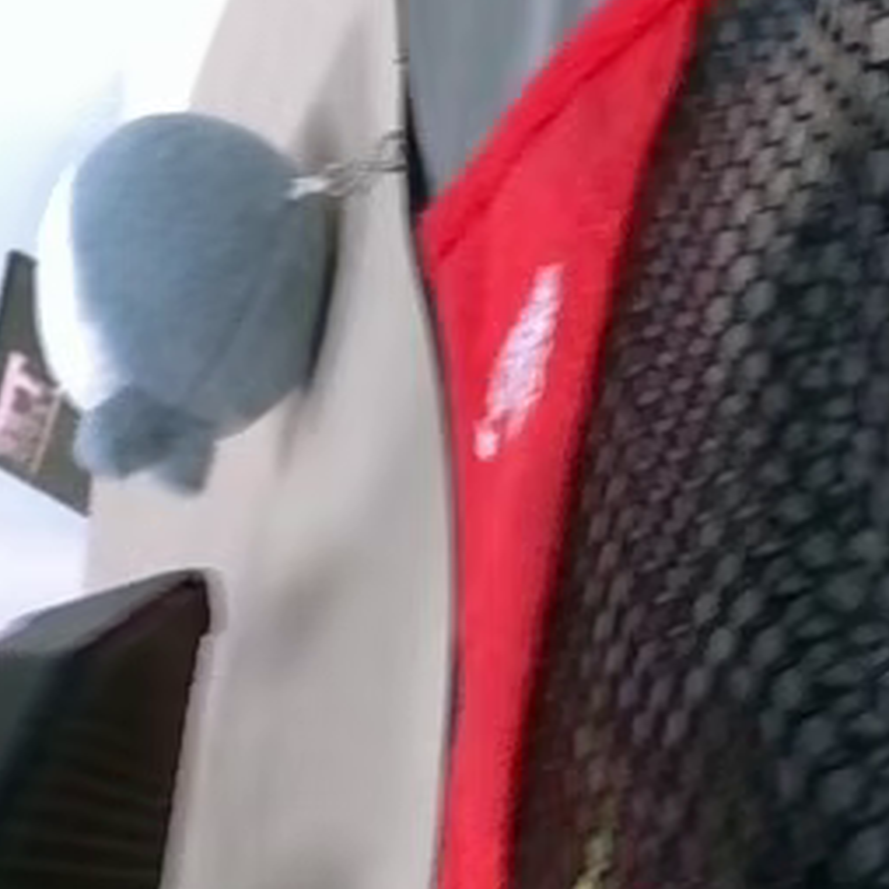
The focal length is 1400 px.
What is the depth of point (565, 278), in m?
0.137
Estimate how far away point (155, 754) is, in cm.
9.1
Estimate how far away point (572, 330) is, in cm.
13.5
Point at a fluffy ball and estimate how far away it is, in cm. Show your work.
Pixel: (190, 299)
Endpoints: (123, 476), (231, 125)
Size in the image = sqrt((231 - 123)^2 + (476 - 125)^2) = 367 px
Real size ≈ 8.9 cm
Distance = focal length * real size / size in the image = 1400 * 8.9 / 367 = 34.0 cm
